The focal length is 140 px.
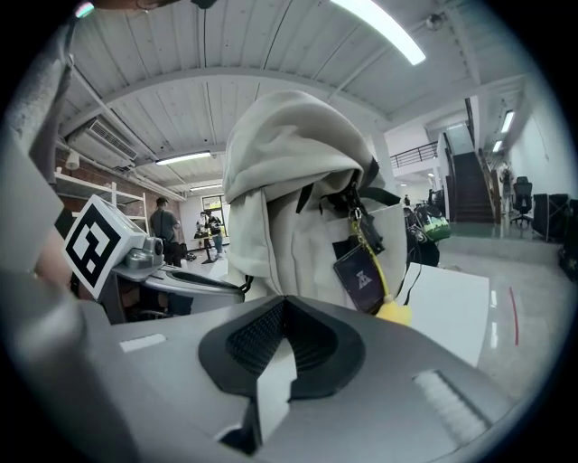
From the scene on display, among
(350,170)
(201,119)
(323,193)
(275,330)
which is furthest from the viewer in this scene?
(201,119)

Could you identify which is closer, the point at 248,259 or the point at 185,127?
the point at 248,259

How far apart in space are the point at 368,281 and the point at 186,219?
5729mm

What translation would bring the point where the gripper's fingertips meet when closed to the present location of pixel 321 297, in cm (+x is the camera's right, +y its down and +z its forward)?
(4.6, 2.7, 3.9)

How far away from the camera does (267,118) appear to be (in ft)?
0.36

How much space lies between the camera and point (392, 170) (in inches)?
92.92

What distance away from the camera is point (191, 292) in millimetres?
102

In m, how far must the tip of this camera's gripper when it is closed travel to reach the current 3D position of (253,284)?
0.06

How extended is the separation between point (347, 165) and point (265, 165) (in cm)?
8.3

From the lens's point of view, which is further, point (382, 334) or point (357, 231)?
point (357, 231)

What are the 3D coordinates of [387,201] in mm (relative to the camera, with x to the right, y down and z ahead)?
(138, -38, 161)

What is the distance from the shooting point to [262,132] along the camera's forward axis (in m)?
0.11

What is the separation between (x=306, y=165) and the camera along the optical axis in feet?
0.39

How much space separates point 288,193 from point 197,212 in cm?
547.9

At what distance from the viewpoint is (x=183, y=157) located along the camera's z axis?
2179 millimetres

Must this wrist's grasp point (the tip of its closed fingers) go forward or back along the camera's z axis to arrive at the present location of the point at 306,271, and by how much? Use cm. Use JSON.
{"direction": "forward", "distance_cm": 4.3}

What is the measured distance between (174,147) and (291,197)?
363.6cm

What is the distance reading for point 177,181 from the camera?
3646mm

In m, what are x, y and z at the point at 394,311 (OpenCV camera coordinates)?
(0.123, 0.095, 0.118)

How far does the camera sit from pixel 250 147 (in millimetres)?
119

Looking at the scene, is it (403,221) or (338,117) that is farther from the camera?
(403,221)

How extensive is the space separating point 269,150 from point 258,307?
12.9 centimetres

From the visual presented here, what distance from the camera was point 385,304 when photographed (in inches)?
5.08

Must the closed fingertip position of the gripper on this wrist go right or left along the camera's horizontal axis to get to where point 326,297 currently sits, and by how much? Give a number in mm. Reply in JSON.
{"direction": "right", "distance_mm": 52}

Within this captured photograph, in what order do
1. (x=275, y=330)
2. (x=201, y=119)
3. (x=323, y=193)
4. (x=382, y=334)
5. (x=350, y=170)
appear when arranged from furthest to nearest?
1. (x=201, y=119)
2. (x=323, y=193)
3. (x=350, y=170)
4. (x=275, y=330)
5. (x=382, y=334)

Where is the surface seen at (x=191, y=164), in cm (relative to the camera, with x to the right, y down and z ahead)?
(-263.2, -178.1, 307.4)

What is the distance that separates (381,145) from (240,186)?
143.52 inches
